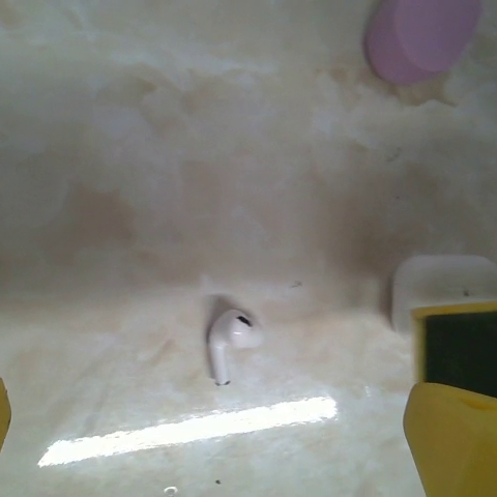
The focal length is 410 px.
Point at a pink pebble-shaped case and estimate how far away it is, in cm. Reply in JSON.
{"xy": [416, 38], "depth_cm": 17.9}
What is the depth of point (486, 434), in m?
0.068
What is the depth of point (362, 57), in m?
0.199
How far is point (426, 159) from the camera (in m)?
0.212
